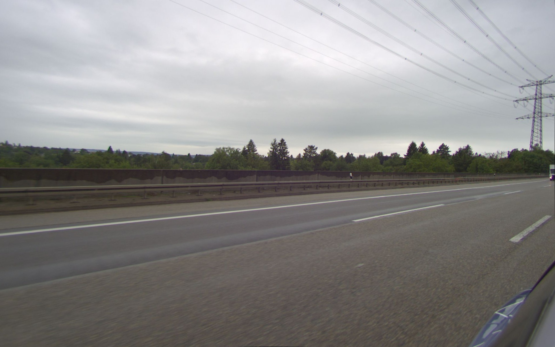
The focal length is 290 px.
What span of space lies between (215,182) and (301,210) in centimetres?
744

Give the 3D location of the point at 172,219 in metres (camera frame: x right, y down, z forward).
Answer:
(-2.99, 1.38, 8.45)

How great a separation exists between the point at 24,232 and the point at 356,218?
8.56 meters

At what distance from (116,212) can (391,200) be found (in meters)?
11.9

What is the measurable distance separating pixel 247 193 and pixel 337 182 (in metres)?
8.41

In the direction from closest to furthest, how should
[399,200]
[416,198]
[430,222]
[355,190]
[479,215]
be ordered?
[430,222], [479,215], [399,200], [416,198], [355,190]

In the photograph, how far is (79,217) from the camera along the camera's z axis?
28.3ft

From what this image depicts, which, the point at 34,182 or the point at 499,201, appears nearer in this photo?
the point at 34,182

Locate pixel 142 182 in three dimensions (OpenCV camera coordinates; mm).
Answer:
(-6376, 560, 13958)

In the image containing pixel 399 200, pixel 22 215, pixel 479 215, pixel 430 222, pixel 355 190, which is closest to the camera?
pixel 430 222

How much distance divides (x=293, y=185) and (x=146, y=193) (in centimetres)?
1002

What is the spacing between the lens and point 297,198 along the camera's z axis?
14.7 metres

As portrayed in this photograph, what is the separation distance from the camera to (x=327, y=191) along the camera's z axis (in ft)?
66.6

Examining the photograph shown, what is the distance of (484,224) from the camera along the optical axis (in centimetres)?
801

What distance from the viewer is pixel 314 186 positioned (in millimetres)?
21966

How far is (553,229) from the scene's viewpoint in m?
7.39

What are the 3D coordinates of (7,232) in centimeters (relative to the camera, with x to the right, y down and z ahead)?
(-615, 137, 661)

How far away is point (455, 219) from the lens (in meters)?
8.74

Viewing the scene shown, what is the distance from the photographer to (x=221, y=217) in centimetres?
888

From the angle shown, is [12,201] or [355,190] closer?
[12,201]

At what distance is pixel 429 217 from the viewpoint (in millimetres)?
9138

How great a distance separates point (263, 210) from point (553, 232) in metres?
7.96
